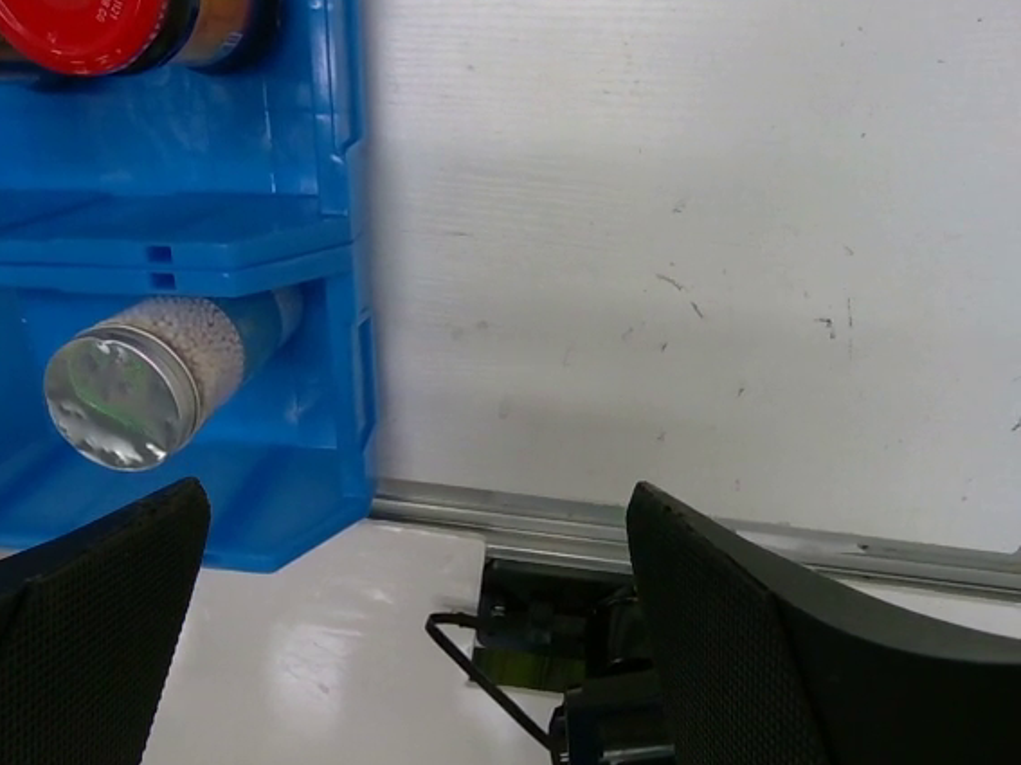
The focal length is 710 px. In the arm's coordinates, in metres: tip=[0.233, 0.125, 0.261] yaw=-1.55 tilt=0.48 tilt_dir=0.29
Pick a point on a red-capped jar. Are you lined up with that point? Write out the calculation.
Red-capped jar: pixel (74, 22)
Where the gripper would land: (501, 254)
Offset right in the image ≈ -0.131 m
Offset up in the image ≈ 0.099 m
Image right, in the arm's axes = (cos(yaw), sin(yaw)) = (cos(-1.55), sin(-1.55)) = (0.021, -1.000)
Image up, in the arm's axes = (-sin(yaw), cos(yaw)) = (1.000, 0.021)
Move = offset right × image right + offset up × image up = -0.131 × (0.021, -1.000) + 0.099 × (1.000, 0.021) = (0.096, 0.133) m
Target = tip + move = (0.233, 0.125) + (0.096, 0.133) = (0.329, 0.258) m
Length of the move = √(0.096² + 0.133²) = 0.164 m
Lined up (within 0.02 m)? 0.164 ≥ 0.02, so no
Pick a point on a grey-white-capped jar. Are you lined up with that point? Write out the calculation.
Grey-white-capped jar: pixel (139, 382)
Where the gripper would land: (501, 254)
Offset right in the image ≈ -0.122 m
Offset up in the image ≈ -0.020 m
Image right, in the arm's axes = (cos(yaw), sin(yaw)) = (cos(-1.55), sin(-1.55)) = (0.021, -1.000)
Image up, in the arm's axes = (-sin(yaw), cos(yaw)) = (1.000, 0.021)
Move = offset right × image right + offset up × image up = -0.122 × (0.021, -1.000) + (-0.020) × (1.000, 0.021) = (-0.023, 0.122) m
Target = tip + move = (0.233, 0.125) + (-0.023, 0.122) = (0.210, 0.247) m
Length of the move = √((-0.023)² + 0.122²) = 0.124 m
Lined up (within 0.02 m)? 0.124 ≥ 0.02, so no
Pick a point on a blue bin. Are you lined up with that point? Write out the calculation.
Blue bin: pixel (35, 211)
Where the gripper would land: (501, 254)
Offset right in the image ≈ -0.223 m
Offset up in the image ≈ 0.027 m
Image right, in the arm's axes = (cos(yaw), sin(yaw)) = (cos(-1.55), sin(-1.55)) = (0.021, -1.000)
Image up, in the arm's axes = (-sin(yaw), cos(yaw)) = (1.000, 0.021)
Move = offset right × image right + offset up × image up = -0.223 × (0.021, -1.000) + 0.027 × (1.000, 0.021) = (0.022, 0.224) m
Target = tip + move = (0.233, 0.125) + (0.022, 0.224) = (0.255, 0.349) m
Length of the move = √(0.022² + 0.224²) = 0.225 m
Lined up (within 0.02 m)? 0.225 ≥ 0.02, so no
